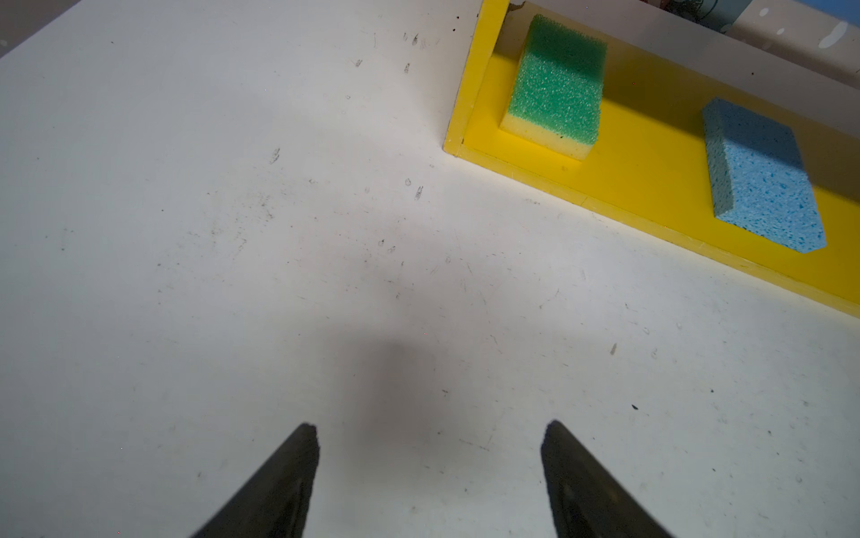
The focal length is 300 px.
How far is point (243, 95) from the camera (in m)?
0.218
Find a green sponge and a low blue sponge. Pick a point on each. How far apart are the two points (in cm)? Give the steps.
Green sponge: at (553, 109), depth ≈ 21.7 cm
Low blue sponge: at (763, 195), depth ≈ 22.9 cm
Difference in the image plane ≈ 17.3 cm
Depth difference = 22.9 − 21.7 = 1.2 cm
Distance = √(difference in the image plane² + depth difference²) = √(17.3² + 1.2²) = 17.3 cm
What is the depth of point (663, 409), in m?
0.182
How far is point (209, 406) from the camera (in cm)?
14.6
